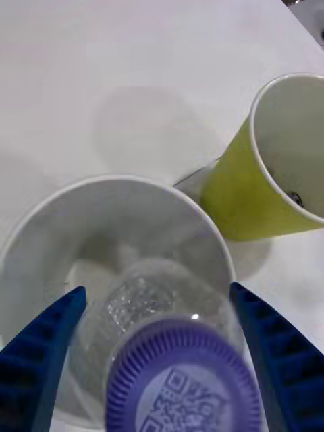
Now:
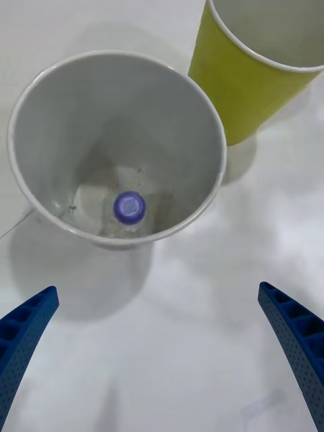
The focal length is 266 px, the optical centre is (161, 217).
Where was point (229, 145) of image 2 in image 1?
[242, 240]
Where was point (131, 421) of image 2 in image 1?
out of view
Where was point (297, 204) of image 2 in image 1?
[302, 318]
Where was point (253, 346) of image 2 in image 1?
out of view
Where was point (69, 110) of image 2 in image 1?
[77, 214]
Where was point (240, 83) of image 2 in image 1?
[266, 211]
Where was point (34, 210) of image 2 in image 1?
hidden
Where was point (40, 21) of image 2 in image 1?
[80, 75]
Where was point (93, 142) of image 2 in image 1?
[100, 228]
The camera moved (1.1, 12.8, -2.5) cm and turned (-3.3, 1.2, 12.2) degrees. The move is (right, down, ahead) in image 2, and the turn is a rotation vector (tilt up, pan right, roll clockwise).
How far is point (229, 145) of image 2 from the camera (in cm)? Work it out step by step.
Match in image 1: (242, 240)
Lens distortion: small
Corrected for the turn = (242, 240) rotated by (3.3, -1.2, -12.2) degrees = (237, 208)
Shift in y = 208 − 145 = 63 px
Pixels from centre = 208 − 217 = -9 px
Depth = (focal length × move down − pixels from centre × move ahead) ÷ shift = (266 × 12.8 − (-9) × (-2.5)) ÷ 63 = (3404.8 − 22.5) ÷ 63 = 3382.3 ÷ 63 = 53.7 cm
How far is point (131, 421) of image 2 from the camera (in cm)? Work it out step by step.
Match in image 1: out of view, so can't triangulate
Depth by eye ≈ 38.7 cm
